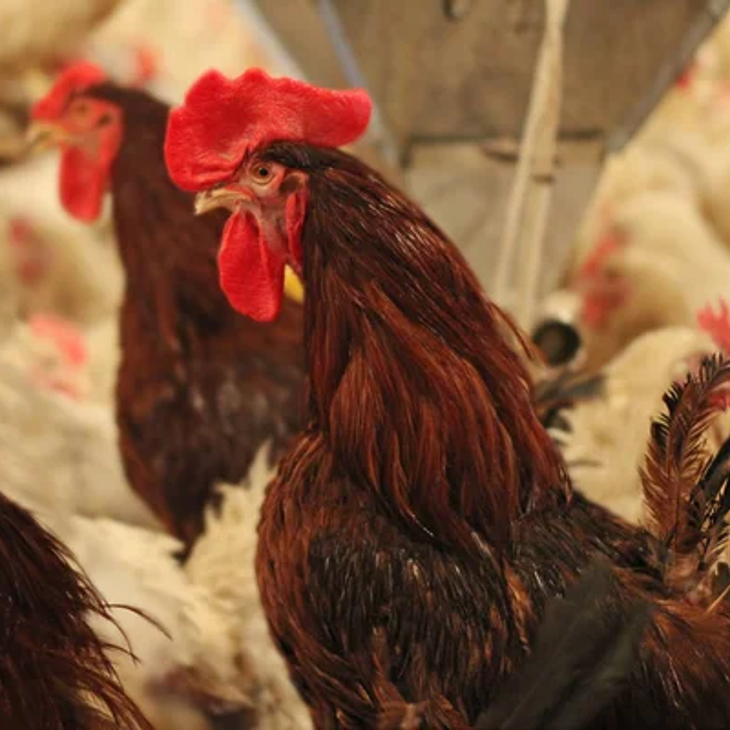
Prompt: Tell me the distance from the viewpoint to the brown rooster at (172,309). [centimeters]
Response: 104.6 centimeters

